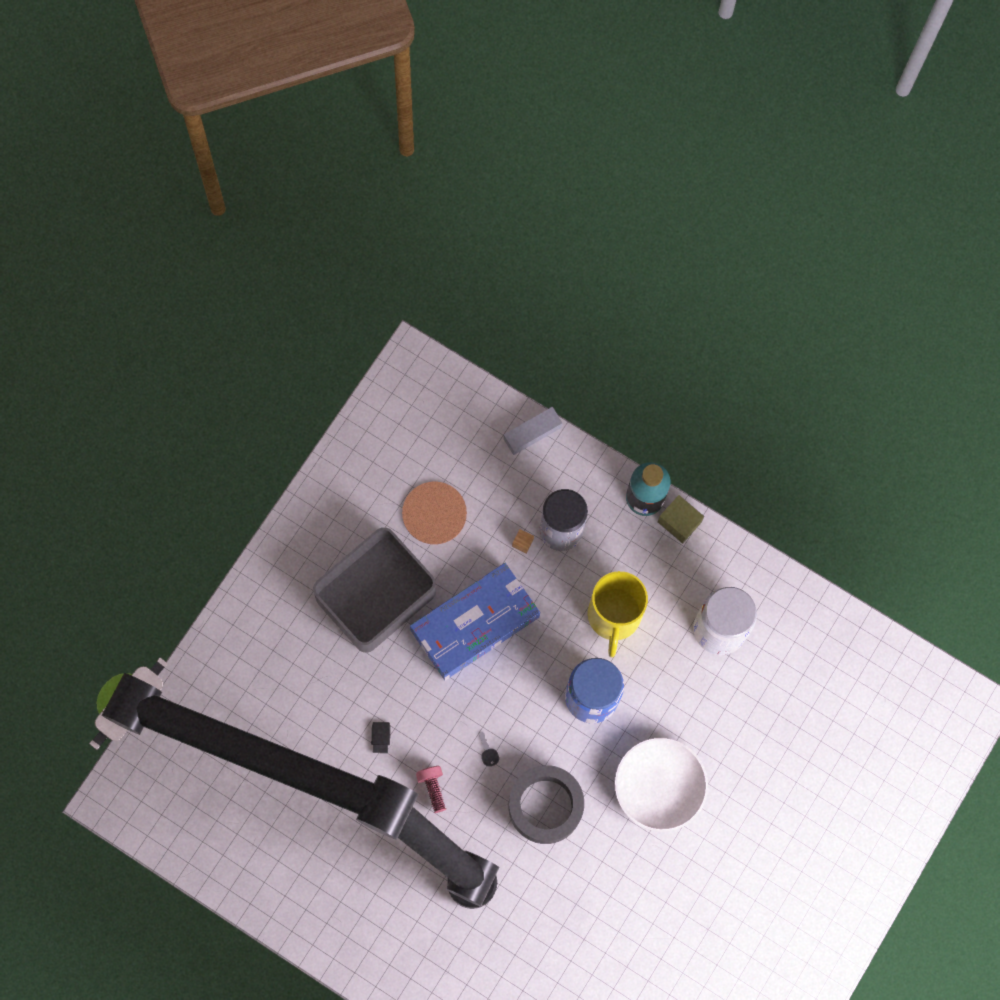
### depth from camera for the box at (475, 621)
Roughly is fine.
In camera coordinates, the box at (475, 621) has a depth of 3.0 m.

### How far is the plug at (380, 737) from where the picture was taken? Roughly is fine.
The plug at (380, 737) lies at roughly 3.0 m from the camera.

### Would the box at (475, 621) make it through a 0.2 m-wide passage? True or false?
true

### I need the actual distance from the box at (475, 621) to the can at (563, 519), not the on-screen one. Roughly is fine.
The distance of the box at (475, 621) from the can at (563, 519) is about 0.2 m.

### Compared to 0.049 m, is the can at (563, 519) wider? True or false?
true

